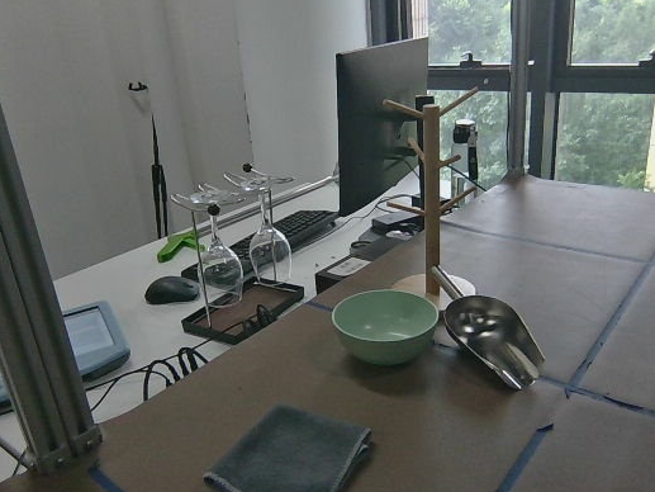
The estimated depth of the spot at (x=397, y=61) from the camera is 129 centimetres.
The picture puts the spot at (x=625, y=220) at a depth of 116 centimetres.
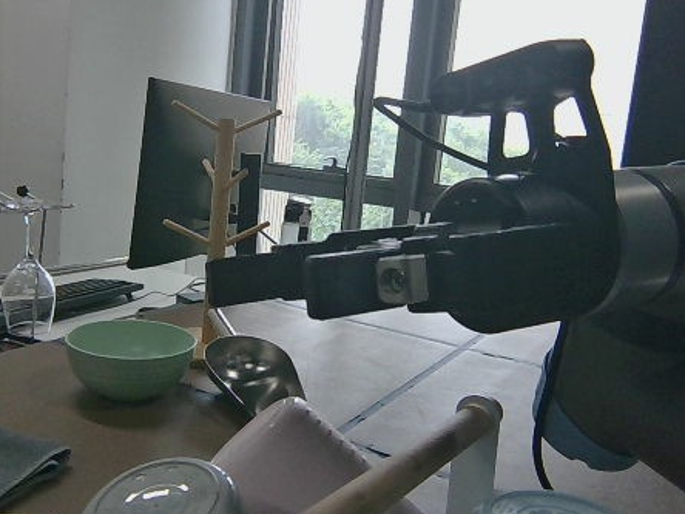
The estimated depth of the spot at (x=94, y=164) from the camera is 254 centimetres.
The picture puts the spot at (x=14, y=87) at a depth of 243 centimetres.
